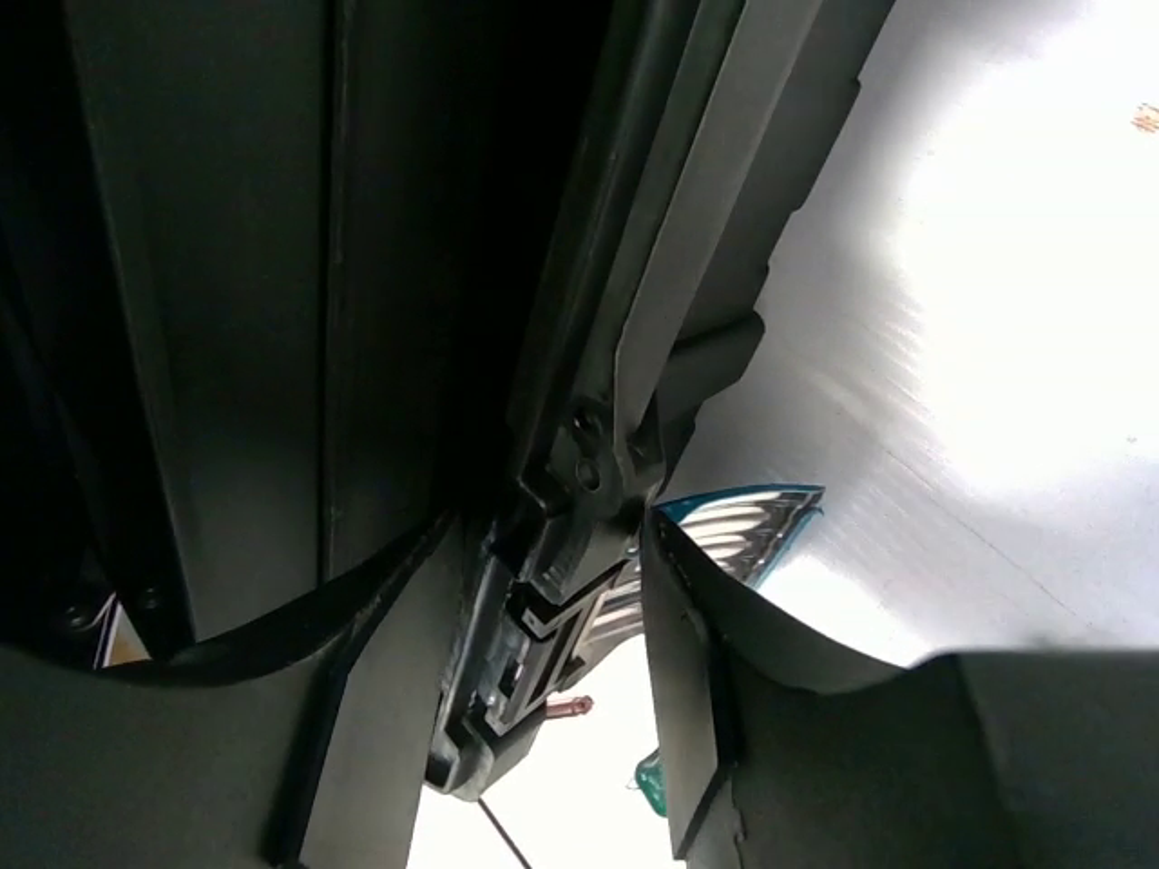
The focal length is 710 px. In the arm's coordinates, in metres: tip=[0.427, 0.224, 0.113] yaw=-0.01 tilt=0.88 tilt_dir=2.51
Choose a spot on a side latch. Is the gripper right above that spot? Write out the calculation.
Side latch: at (562, 607)
Spot straight below the gripper: (550, 524)
Error right in the picture ≈ 0.009 m
Error up in the picture ≈ -0.014 m
Picture right, in the arm's axes = (cos(yaw), sin(yaw)) = (cos(-0.01), sin(-0.01)) = (1.000, -0.010)
Picture up, in the arm's axes = (-sin(yaw), cos(yaw)) = (0.010, 1.000)
Move = error right × picture right + error up × picture up = 0.009 × (1.000, -0.010) + (-0.014) × (0.010, 1.000) = (0.009, -0.014) m
Target = tip + move = (0.427, 0.224) + (0.009, -0.014) = (0.436, 0.210) m
Distance to move = √(0.009² + (-0.014)²) = 0.017 m
Lined up (within 0.02 m)? 0.017 < 0.02, so yes
